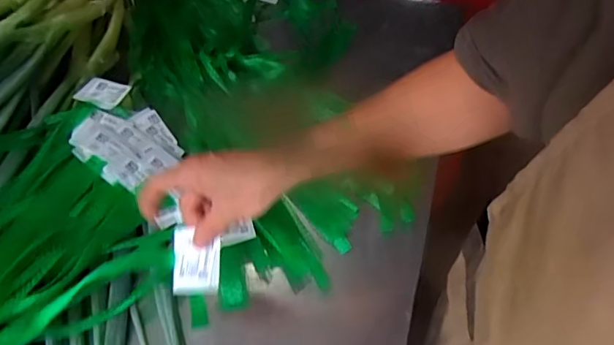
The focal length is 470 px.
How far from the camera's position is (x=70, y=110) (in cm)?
54.5

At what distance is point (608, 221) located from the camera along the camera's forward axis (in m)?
0.20

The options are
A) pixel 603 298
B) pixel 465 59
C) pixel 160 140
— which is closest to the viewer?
pixel 603 298

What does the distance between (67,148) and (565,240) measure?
49.0 centimetres

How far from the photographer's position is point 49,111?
1.826 ft

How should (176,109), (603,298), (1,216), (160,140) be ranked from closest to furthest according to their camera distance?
(603,298) → (1,216) → (160,140) → (176,109)

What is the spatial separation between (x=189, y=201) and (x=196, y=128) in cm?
24.6

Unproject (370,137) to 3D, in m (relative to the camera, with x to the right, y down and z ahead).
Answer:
(0.051, -0.029, 0.382)

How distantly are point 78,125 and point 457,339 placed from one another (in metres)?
0.45

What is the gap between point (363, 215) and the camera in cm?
55.7

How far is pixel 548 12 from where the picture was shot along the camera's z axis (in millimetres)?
272

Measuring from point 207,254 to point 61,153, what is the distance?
8.57 inches

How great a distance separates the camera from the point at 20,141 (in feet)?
1.63

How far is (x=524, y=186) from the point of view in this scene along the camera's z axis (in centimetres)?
24.7

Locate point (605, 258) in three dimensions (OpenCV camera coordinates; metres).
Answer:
(0.123, 0.035, 0.194)

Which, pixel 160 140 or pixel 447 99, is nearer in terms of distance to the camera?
pixel 447 99

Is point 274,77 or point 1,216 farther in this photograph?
point 274,77

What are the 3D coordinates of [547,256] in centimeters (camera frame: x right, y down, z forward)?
(11.3, 4.0, 22.2)

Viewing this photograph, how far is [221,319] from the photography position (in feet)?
1.56

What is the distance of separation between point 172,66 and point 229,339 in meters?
0.40

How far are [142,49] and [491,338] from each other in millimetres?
656

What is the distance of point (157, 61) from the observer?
707 millimetres

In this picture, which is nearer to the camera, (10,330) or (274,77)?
(10,330)
